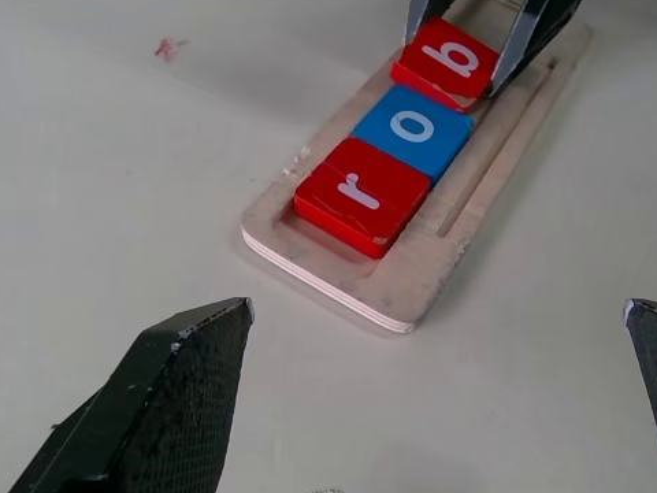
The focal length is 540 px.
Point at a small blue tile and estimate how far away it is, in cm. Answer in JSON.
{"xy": [408, 125], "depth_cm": 17.5}
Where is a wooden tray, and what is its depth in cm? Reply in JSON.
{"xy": [393, 289], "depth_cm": 15.0}
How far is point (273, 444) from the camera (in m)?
0.13
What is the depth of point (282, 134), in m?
0.17
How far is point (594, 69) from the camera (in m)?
0.21
